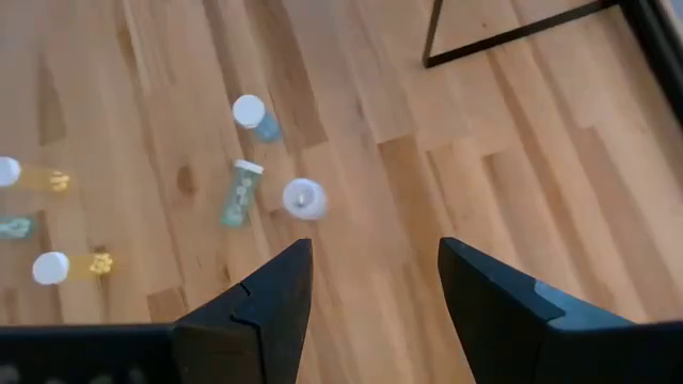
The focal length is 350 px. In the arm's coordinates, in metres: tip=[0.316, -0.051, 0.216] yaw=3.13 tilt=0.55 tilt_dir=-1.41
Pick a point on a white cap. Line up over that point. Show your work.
White cap: at (50, 265)
Spot straight below the gripper: (385, 255)
Gap right in the image ~ -0.281 m
Gap up in the image ~ -0.009 m
Image right, in the arm's axes = (cos(yaw), sin(yaw)) = (cos(3.13), sin(3.13)) = (-1.000, 0.012)
Image up, in the arm's axes = (-sin(yaw), cos(yaw)) = (-0.012, -1.000)
Move = gap right * image right + gap up * image up = -0.281 * (-1.000, 0.012) + (-0.009) * (-0.012, -1.000) = (0.281, 0.006) m
New position = tip + move = (0.316, -0.051) + (0.281, 0.006) = (0.597, -0.045) m
Distance to move = sqrt(0.281**2 + 0.006**2) = 0.281 m
Already lined up (within 0.02 m)? 0.281 >= 0.02, so no
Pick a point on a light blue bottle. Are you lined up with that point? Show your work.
Light blue bottle: at (252, 116)
Spot straight below the gripper: (385, 255)
Gap right in the image ~ -0.110 m
Gap up in the image ~ 0.116 m
Image right, in the arm's axes = (cos(yaw), sin(yaw)) = (cos(3.13), sin(3.13)) = (-1.000, 0.012)
Image up, in the arm's axes = (-sin(yaw), cos(yaw)) = (-0.012, -1.000)
Move = gap right * image right + gap up * image up = -0.110 * (-1.000, 0.012) + 0.116 * (-0.012, -1.000) = (0.109, -0.117) m
New position = tip + move = (0.316, -0.051) + (0.109, -0.117) = (0.425, -0.168) m
Distance to move = sqrt(0.109**2 + (-0.117)**2) = 0.160 m
Lined up (within 0.02 m)? 0.160 >= 0.02, so no
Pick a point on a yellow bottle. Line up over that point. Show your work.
Yellow bottle: at (19, 176)
Spot straight below the gripper: (385, 255)
Gap right in the image ~ -0.336 m
Gap up in the image ~ 0.071 m
Image right, in the arm's axes = (cos(yaw), sin(yaw)) = (cos(3.13), sin(3.13)) = (-1.000, 0.012)
Image up, in the arm's axes = (-sin(yaw), cos(yaw)) = (-0.012, -1.000)
Move = gap right * image right + gap up * image up = -0.336 * (-1.000, 0.012) + 0.071 * (-0.012, -1.000) = (0.335, -0.075) m
New position = tip + move = (0.316, -0.051) + (0.335, -0.075) = (0.651, -0.126) m
Distance to move = sqrt(0.335**2 + (-0.075)**2) = 0.343 m
Already lined up (within 0.02 m)? 0.343 >= 0.02, so no
